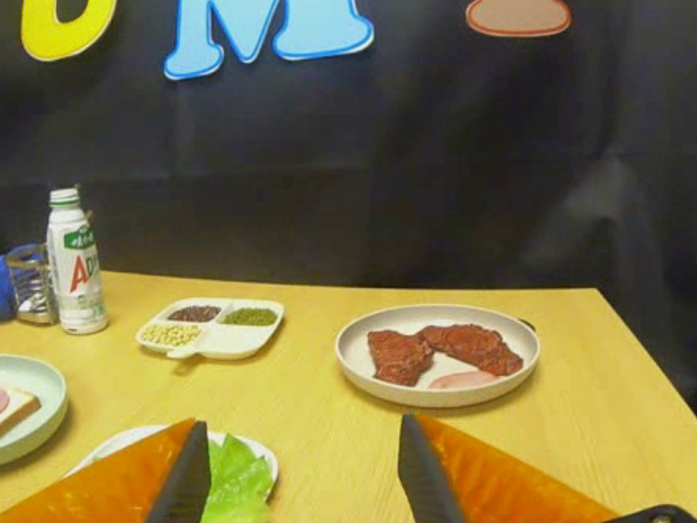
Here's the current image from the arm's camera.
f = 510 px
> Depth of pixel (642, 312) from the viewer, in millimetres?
Around 586 millimetres.
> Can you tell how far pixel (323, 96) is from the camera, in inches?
Roughly 24.4 inches from the viewpoint.
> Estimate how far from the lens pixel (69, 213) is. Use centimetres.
Around 43.3 centimetres.
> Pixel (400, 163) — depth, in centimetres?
I'd say 62.2 centimetres.
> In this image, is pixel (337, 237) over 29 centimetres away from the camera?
yep
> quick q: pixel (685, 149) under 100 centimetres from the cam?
yep
